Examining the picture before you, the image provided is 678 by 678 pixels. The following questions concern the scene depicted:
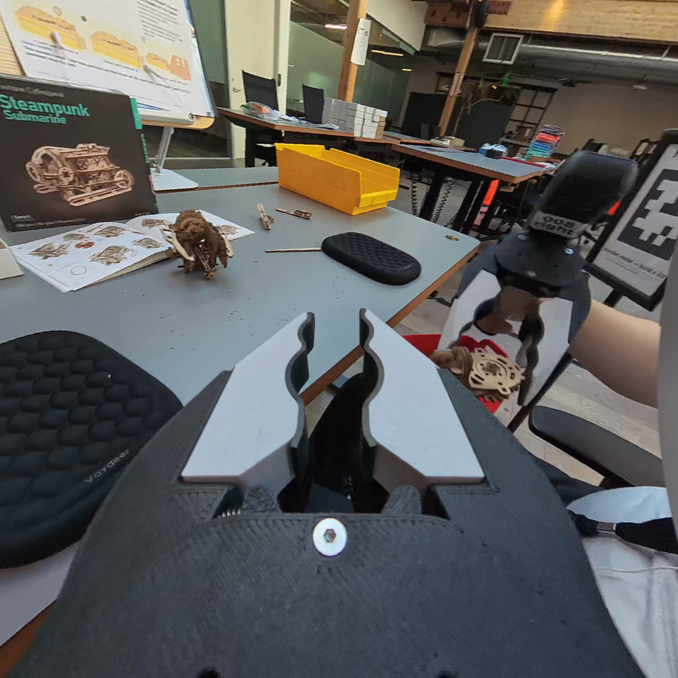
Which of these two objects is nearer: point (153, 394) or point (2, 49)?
point (153, 394)

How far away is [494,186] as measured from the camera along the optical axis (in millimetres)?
3603

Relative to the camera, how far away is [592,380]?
5.372 feet

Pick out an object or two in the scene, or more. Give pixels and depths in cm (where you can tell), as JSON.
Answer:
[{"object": "thin stick", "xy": [293, 250], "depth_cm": 50.7}, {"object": "dark box", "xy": [69, 161], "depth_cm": 39.8}, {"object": "red bin", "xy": [422, 343]}, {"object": "open booklet", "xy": [91, 253], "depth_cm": 37.2}, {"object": "yellow bin", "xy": [337, 176], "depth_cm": 69.7}, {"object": "grey table", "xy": [220, 322], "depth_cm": 32.8}]

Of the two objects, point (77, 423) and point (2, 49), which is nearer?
point (77, 423)

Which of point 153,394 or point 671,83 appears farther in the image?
point 671,83

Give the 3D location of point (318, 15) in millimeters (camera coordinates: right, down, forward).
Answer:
(-345, -5403, 4749)

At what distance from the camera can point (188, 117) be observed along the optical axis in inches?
23.03

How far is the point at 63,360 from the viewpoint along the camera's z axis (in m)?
0.230

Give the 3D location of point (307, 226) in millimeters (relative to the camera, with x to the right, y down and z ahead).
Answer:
(-69, -242, 615)

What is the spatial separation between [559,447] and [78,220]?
2.723ft

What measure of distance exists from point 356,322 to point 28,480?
0.310 meters

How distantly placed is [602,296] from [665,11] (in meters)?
5.836

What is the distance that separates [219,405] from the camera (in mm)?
82

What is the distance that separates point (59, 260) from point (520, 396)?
531 millimetres

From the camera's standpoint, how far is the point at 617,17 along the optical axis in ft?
15.364

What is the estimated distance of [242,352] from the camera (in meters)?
0.298

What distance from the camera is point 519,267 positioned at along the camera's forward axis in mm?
259
